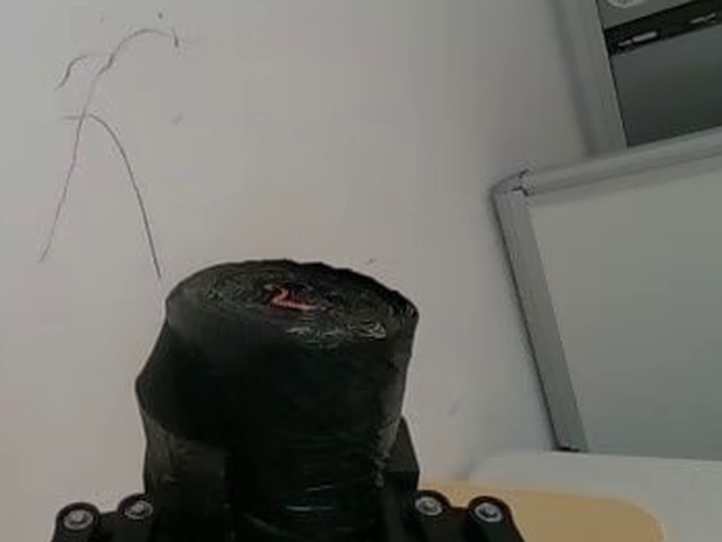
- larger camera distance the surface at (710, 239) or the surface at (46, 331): the surface at (710, 239)
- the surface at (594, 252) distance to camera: 112.4 cm
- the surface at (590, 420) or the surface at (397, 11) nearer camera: the surface at (397, 11)
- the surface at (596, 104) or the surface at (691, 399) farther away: the surface at (596, 104)
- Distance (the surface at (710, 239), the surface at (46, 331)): 85.8 cm
